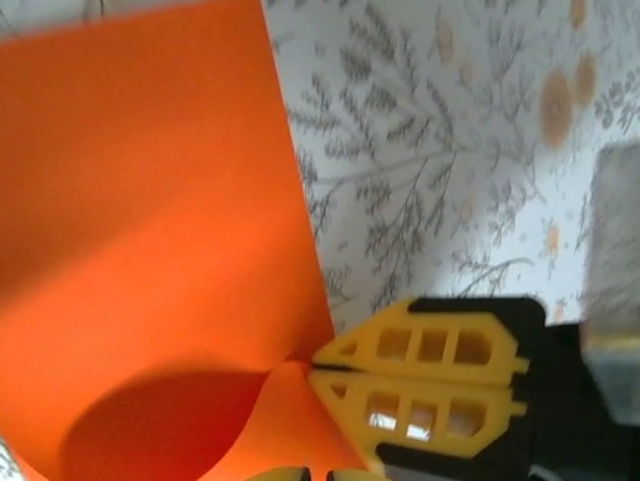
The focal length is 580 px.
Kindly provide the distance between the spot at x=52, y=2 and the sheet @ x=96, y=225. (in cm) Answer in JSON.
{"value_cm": 4.6}
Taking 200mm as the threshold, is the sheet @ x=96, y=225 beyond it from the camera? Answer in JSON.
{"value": false}
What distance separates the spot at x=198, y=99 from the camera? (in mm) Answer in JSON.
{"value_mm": 145}
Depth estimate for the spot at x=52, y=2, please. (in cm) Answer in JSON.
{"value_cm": 11.9}
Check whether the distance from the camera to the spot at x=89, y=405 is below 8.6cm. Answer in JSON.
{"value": false}
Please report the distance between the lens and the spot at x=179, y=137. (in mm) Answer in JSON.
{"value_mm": 141}
